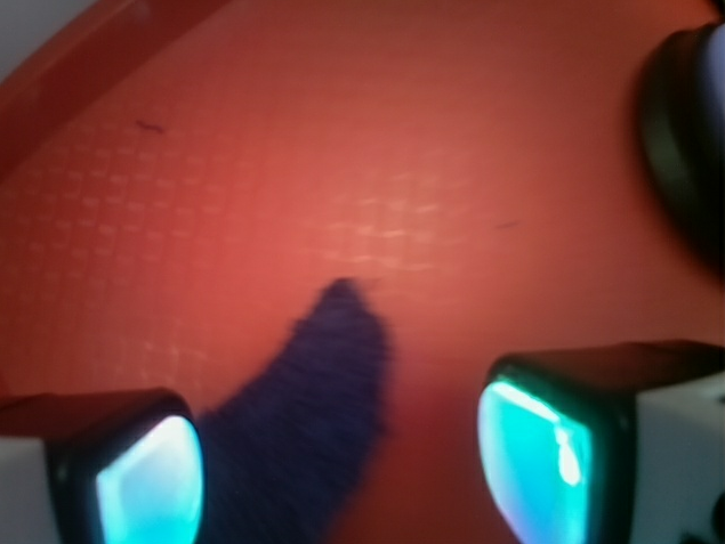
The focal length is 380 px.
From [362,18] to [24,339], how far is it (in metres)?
0.152

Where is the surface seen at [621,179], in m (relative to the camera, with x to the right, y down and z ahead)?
(0.081, -0.029, 0.116)

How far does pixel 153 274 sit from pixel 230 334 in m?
0.031

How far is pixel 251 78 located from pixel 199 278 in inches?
2.62

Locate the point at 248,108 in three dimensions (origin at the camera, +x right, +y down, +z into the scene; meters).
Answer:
(-0.036, -0.052, 0.117)

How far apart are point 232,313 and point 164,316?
2.1cm

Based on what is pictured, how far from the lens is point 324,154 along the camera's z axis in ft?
0.380

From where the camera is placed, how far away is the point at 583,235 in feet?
0.374

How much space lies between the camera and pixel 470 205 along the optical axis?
0.115m

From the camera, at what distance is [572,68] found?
12.0cm

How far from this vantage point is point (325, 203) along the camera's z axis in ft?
0.375

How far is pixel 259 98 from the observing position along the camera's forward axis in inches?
4.63

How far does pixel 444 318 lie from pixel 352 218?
1.59 inches

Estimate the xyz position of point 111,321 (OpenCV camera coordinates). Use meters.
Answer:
(-0.077, 0.015, 0.109)

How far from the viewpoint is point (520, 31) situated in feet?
0.398

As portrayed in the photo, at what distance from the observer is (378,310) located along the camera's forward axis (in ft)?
0.364

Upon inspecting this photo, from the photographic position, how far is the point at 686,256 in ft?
0.370

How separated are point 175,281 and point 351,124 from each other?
0.072m
